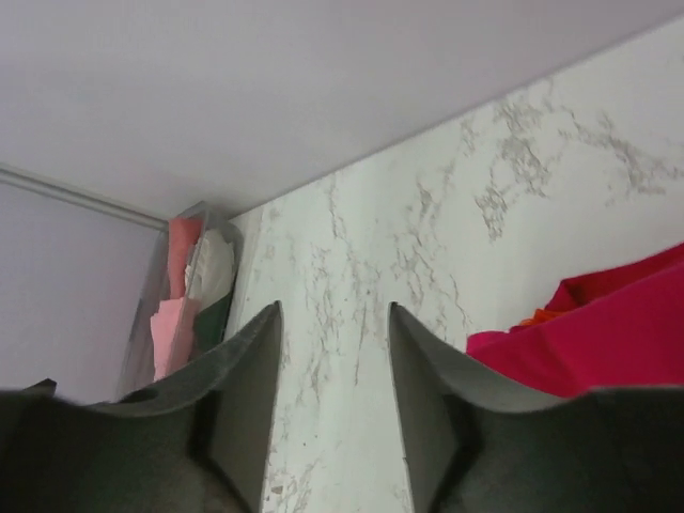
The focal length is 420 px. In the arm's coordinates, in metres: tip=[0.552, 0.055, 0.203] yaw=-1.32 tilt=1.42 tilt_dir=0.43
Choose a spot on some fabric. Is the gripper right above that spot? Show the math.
Fabric: at (616, 337)
Where the gripper would land: (531, 367)
Error right in the image ≈ 0.044 m
Error up in the image ≈ 0.006 m
Image right, in the arm's axes = (cos(yaw), sin(yaw)) = (cos(-1.32), sin(-1.32)) = (0.248, -0.969)
Image up, in the arm's axes = (-sin(yaw), cos(yaw)) = (0.969, 0.248)
Move = error right × image right + error up × image up = 0.044 × (0.248, -0.969) + 0.006 × (0.969, 0.248) = (0.017, -0.041) m
New position = tip + move = (0.552, 0.055) + (0.017, -0.041) = (0.569, 0.014) m
Distance to move = √(0.017² + (-0.041)²) = 0.044 m
Lined up (within 0.02 m)? 0.044 ≥ 0.02, so no
